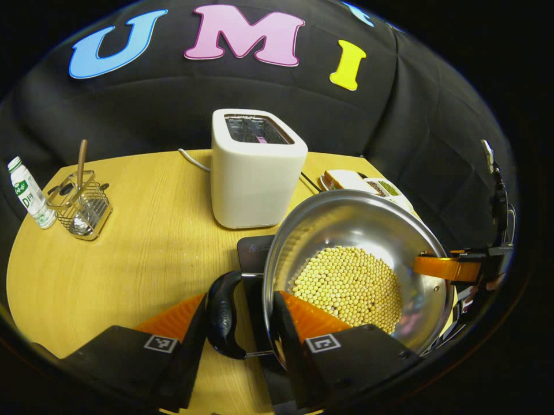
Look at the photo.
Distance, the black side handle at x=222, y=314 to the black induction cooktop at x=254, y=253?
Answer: 5.3 inches
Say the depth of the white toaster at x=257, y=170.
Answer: 8.6 inches
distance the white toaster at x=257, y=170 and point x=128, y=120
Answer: 20.9 inches
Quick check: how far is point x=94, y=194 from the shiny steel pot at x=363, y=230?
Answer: 17.4 inches
